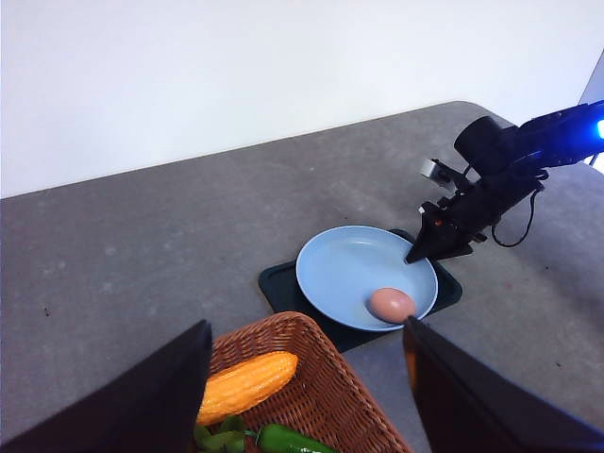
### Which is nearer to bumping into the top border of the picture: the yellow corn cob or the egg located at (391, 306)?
the egg

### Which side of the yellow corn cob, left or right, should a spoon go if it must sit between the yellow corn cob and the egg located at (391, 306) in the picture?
right

